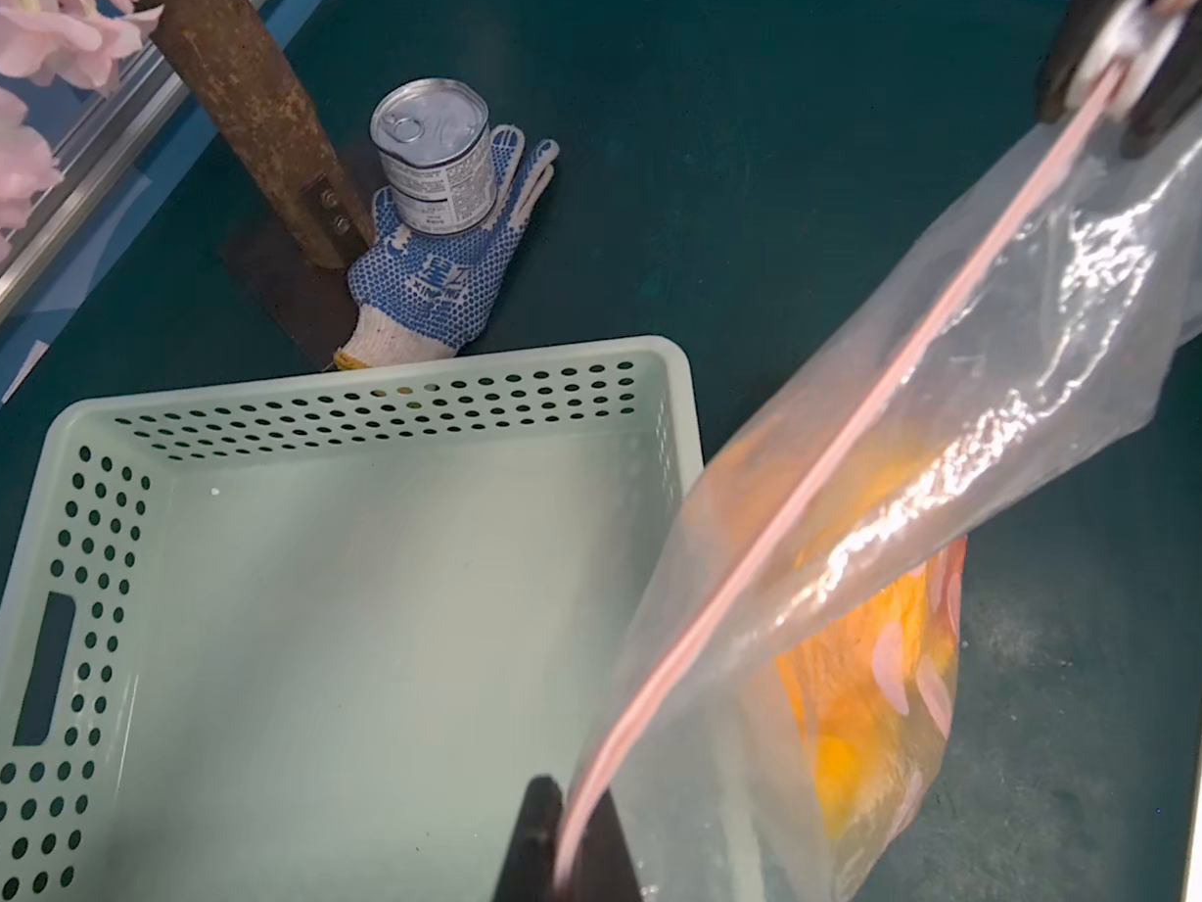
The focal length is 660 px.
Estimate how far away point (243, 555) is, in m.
0.39
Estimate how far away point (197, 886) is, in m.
0.32
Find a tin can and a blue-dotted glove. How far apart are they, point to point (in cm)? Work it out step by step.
Tin can: pixel (432, 118), depth ≈ 41.1 cm
Blue-dotted glove: pixel (426, 281), depth ≈ 43.4 cm
Gap in the image plane ≈ 9.1 cm
Depth gap = 43.4 - 41.1 = 2.3 cm
Total distance = √(gap in the image plane² + depth gap²) = √(9.1² + 2.3²) = 9.4 cm
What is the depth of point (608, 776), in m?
0.08
